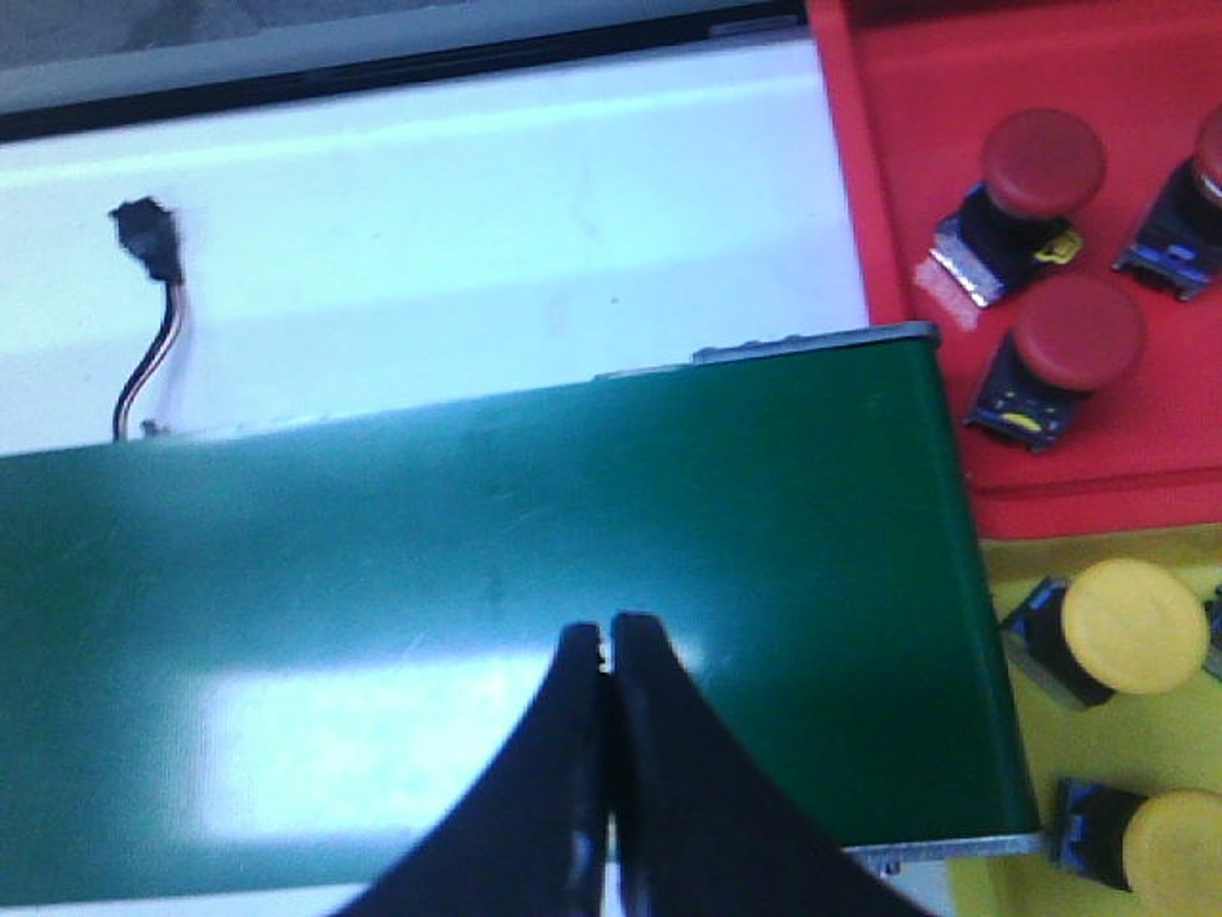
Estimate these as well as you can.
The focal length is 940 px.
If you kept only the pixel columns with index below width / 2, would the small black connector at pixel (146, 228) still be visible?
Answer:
yes
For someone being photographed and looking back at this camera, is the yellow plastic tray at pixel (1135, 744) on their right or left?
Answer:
left
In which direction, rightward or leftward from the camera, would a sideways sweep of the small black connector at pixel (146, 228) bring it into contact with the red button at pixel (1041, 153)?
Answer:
rightward
